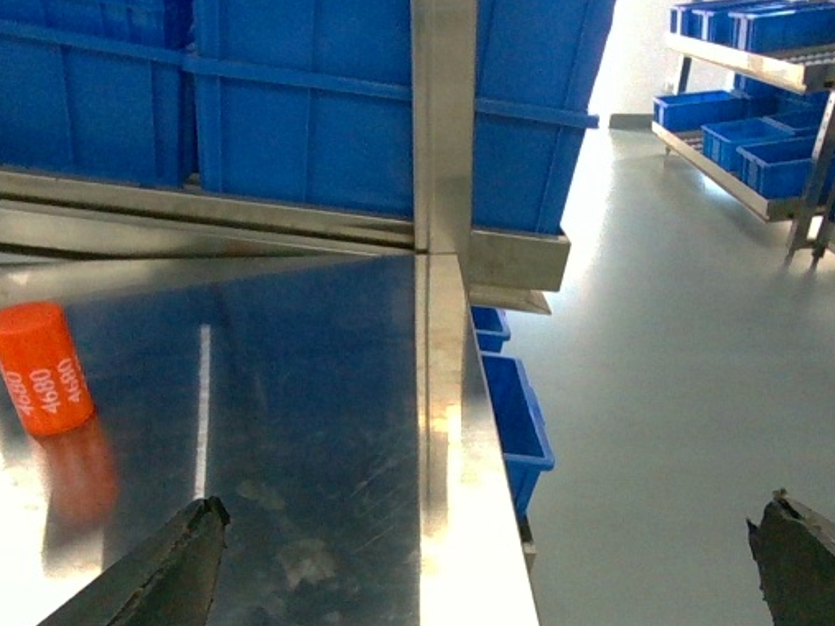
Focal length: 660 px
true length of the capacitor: 9.4 cm
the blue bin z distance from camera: 125.3 cm
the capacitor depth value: 43.9 cm
